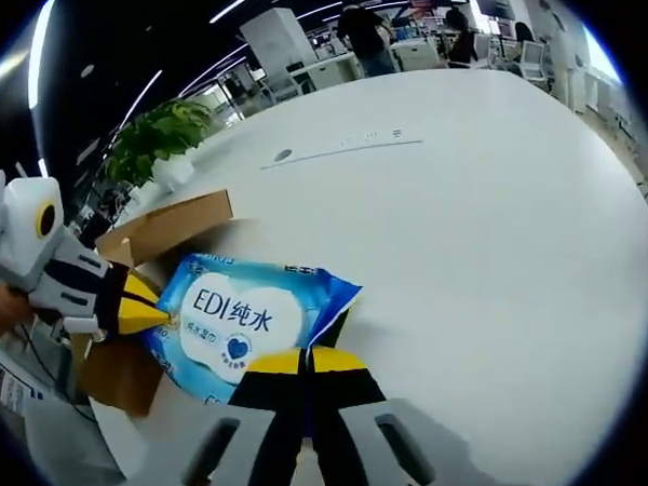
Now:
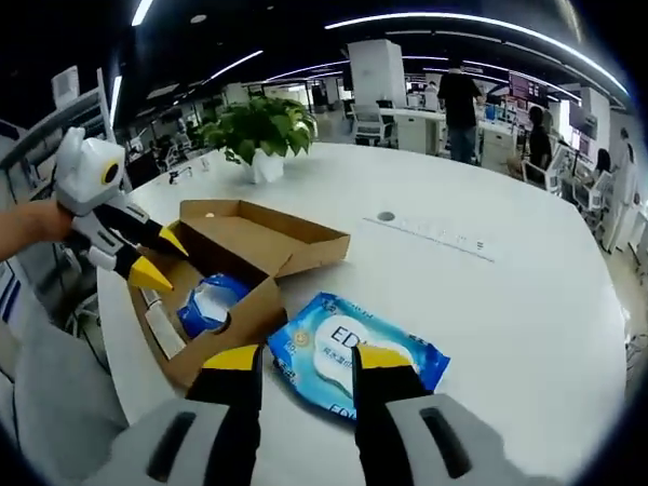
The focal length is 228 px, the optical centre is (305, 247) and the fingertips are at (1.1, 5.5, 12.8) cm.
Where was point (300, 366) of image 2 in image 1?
[174, 353]
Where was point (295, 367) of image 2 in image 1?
[169, 356]
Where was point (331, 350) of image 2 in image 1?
[193, 324]
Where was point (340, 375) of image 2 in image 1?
[206, 354]
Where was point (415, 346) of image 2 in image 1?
[300, 281]
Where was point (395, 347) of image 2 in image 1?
[269, 293]
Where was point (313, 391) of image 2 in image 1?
[190, 380]
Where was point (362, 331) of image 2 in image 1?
[225, 285]
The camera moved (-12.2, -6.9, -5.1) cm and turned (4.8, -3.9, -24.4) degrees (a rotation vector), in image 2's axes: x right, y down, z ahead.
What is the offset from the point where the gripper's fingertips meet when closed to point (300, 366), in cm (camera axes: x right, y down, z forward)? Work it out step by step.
Same point in image 1: (174, 353)
Lens distortion: too large to triangulate
Depth by eye ≈ 20.5 cm
Right of the camera ≈ -0.5 cm
Down from the camera ≈ 11.8 cm
From the fingertips = (right, down, depth) - fingertips = (-0.5, 11.8, 20.5) - (1.1, 5.5, 12.8) = (-1.6, 6.3, 7.7) cm
Between the fingers? no
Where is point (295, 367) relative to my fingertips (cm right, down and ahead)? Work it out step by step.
Same point in image 1: (169, 356)
Lens distortion: too large to triangulate
Depth by eye ≈ 20.4 cm
Right of the camera ≈ -1.0 cm
Down from the camera ≈ 11.9 cm
From the fingertips = (right, down, depth) - fingertips = (-1.0, 11.9, 20.4) - (1.1, 5.5, 12.8) = (-2.1, 6.4, 7.6) cm
Between the fingers? no
